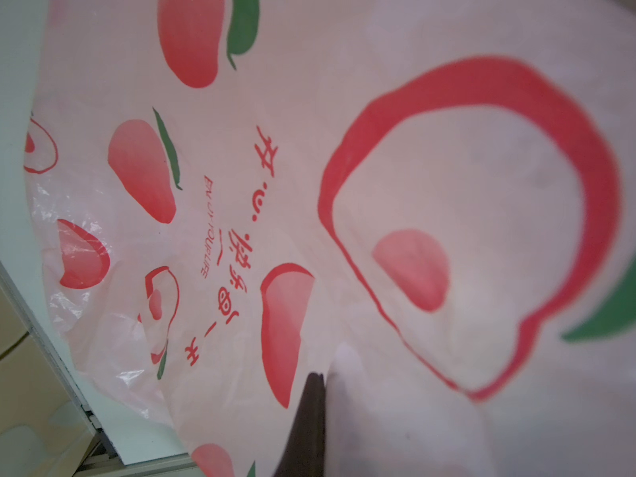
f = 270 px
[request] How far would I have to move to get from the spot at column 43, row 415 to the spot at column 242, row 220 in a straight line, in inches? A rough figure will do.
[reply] about 18 inches
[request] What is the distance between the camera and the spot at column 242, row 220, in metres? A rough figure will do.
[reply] about 0.16 metres
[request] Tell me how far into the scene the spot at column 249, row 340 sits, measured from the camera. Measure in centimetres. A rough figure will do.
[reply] about 17 centimetres
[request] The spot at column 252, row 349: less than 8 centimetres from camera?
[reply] no
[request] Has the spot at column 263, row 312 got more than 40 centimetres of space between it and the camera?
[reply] no
